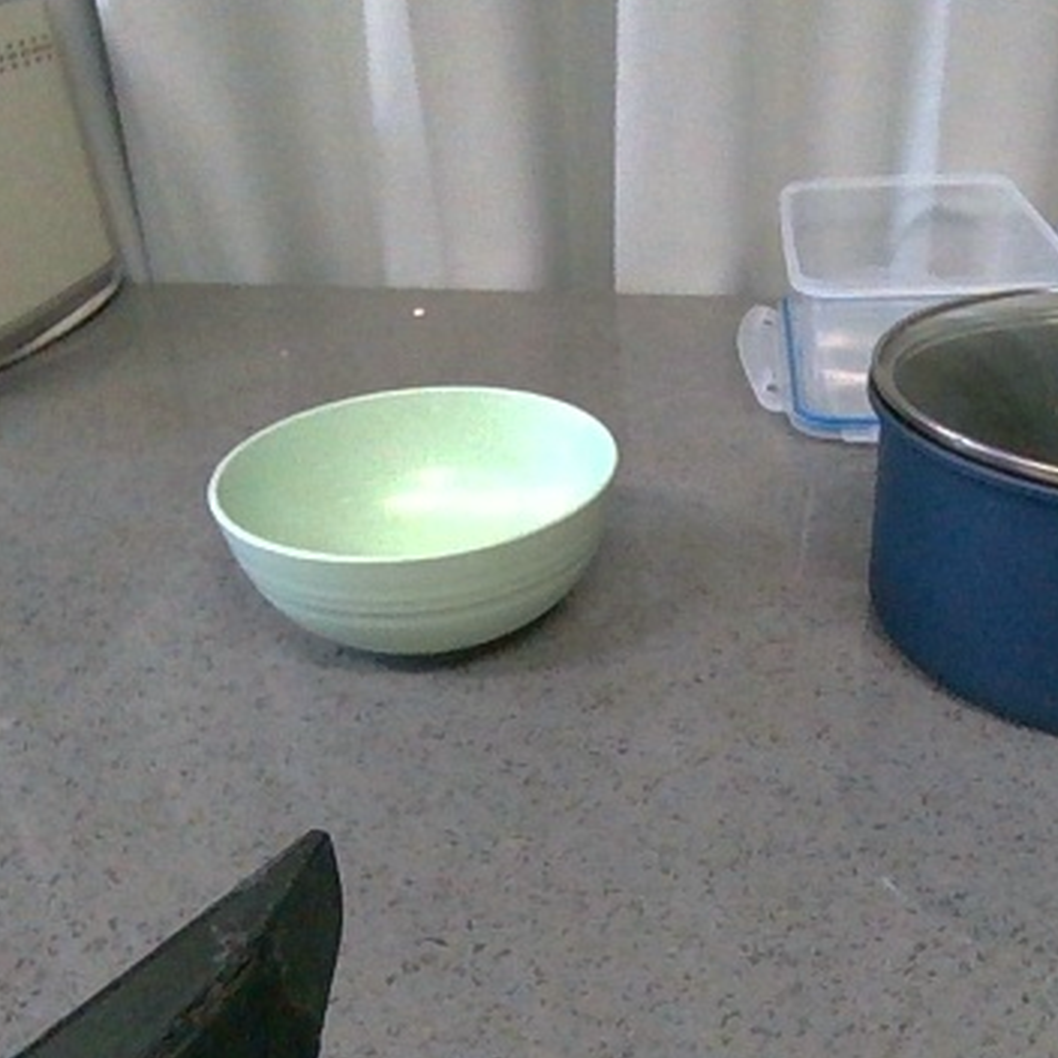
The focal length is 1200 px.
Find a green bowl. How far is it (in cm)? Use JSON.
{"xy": [419, 521], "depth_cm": 45.7}
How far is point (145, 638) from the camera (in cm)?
41.3
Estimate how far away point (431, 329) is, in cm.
69.4
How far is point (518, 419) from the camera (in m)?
0.454
